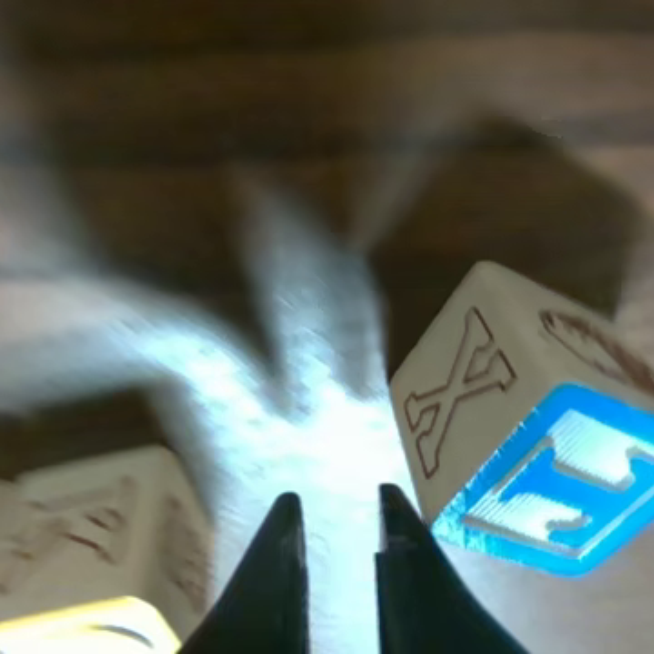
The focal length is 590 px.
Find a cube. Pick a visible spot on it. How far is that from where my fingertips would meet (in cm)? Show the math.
Where the fingertips would meet: at (323, 540), depth ≈ 9.5 cm
Cube: at (554, 447), depth ≈ 7.7 cm
Forward = object depth - fingertip depth = 7.7 - 9.5 = -1.8 cm
Right of the fingertips ≈ 3.0 cm
Down from the fingertips ≈ -1.9 cm
Distance = √(forward² + right² + down²) = √((-1.8)² + 3.0² + (-1.9)²) = 4.0 cm
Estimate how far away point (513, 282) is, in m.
0.090
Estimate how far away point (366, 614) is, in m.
0.144
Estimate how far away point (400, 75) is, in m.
0.076
